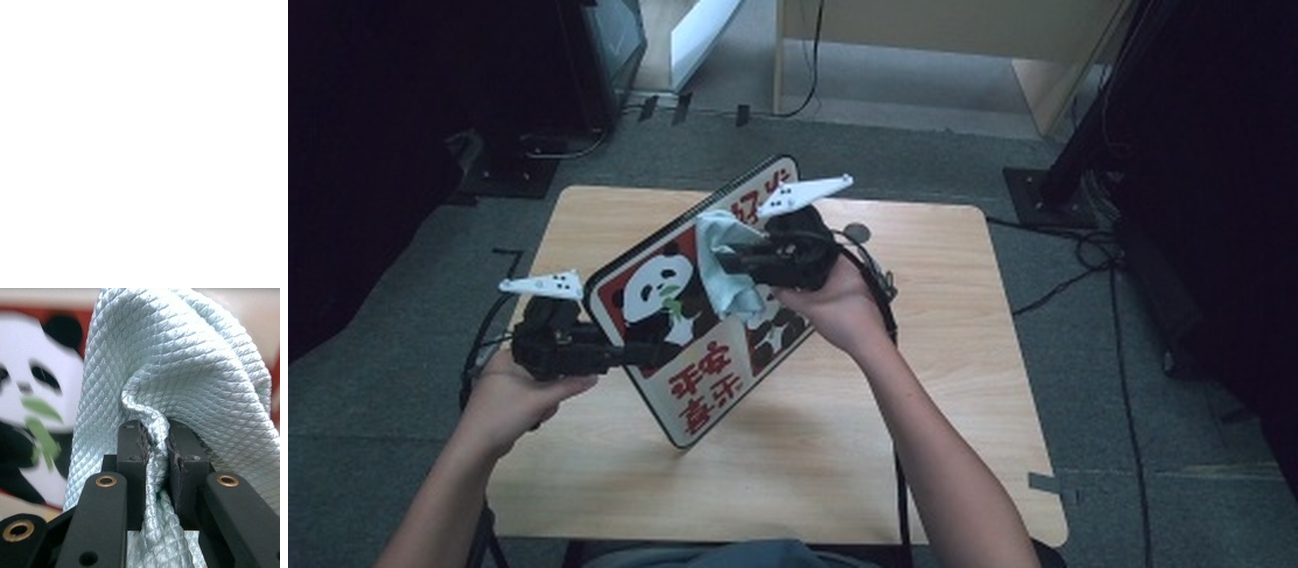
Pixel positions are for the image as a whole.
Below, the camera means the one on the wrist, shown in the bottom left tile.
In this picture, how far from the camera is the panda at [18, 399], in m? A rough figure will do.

0.14

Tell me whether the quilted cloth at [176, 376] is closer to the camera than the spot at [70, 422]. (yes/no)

yes

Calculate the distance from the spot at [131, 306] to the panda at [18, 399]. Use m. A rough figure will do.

0.10

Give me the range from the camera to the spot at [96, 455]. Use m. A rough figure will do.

0.10

